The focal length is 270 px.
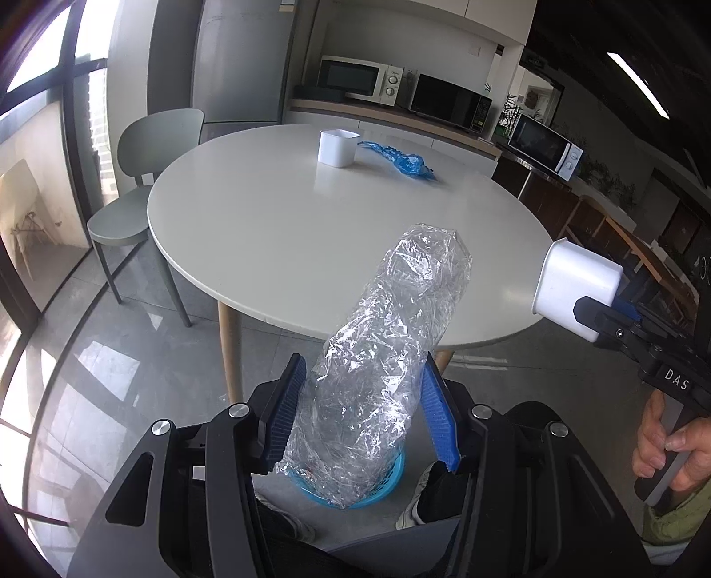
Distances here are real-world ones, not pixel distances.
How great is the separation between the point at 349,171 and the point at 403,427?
0.43 metres

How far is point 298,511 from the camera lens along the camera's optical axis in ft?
1.94

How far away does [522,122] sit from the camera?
1149 mm

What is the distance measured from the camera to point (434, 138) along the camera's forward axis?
3.954ft

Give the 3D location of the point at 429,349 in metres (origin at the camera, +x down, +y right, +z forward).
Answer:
(0.023, 0.029, 0.109)

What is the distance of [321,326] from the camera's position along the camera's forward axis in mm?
196

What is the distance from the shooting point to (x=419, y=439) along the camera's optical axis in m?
0.82

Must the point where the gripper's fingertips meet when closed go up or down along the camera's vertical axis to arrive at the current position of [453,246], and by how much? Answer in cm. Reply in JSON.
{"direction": "up", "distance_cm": 5.8}

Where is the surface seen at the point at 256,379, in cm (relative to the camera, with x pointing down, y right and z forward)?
(29.7, -36.1, 87.2)

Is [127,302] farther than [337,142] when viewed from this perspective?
Yes

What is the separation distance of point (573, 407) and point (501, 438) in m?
1.49

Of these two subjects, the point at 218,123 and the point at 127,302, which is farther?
the point at 218,123

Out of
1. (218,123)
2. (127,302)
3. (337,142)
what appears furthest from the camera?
(218,123)

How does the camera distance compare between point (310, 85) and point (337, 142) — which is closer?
point (337, 142)

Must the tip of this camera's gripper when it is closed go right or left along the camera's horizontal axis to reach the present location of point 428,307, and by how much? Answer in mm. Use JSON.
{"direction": "right", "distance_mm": 30}

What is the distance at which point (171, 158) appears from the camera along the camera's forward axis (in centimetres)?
79.7

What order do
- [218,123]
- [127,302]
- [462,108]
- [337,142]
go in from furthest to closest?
[462,108] → [218,123] → [127,302] → [337,142]

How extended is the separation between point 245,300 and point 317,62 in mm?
1607

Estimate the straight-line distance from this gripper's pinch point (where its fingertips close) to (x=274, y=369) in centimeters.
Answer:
87.1

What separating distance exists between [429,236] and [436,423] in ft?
0.28

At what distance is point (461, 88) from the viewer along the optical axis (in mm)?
1087

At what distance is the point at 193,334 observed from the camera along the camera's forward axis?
0.93 metres

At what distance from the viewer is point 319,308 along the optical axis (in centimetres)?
20.8

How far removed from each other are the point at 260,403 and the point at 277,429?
0.01 m

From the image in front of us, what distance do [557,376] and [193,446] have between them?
1563mm

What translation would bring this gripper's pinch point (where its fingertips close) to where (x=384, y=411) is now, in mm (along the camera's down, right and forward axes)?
(9, 10, -34)

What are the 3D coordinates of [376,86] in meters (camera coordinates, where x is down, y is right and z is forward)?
(-1.097, 0.089, 1.142)
